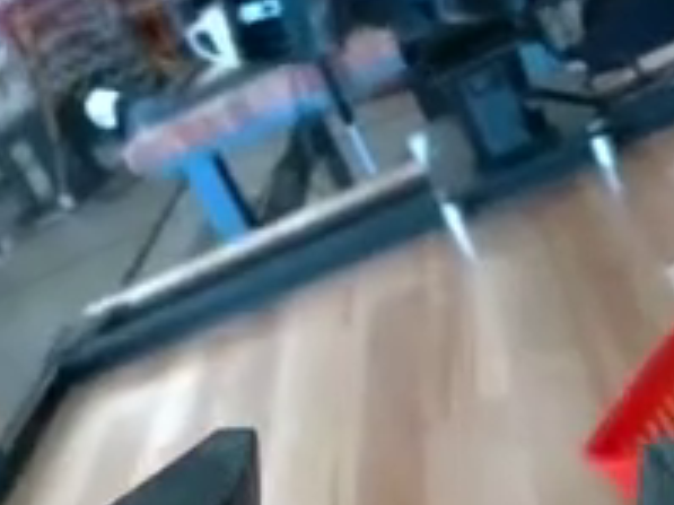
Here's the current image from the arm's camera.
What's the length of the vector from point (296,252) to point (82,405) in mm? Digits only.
184
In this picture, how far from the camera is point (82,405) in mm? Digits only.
770
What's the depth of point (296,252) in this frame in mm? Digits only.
785
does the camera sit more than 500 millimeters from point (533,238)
Yes
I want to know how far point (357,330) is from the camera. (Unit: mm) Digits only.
661
